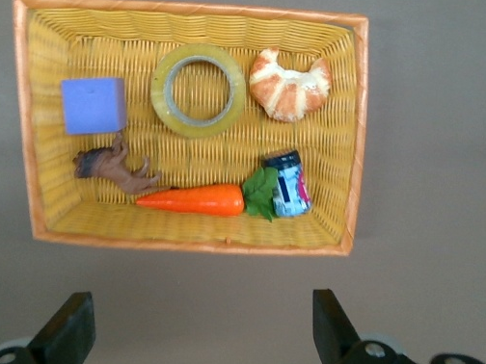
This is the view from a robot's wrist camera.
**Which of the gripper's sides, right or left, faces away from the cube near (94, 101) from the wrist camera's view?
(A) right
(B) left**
A

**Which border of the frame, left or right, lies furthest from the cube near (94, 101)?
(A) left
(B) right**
B

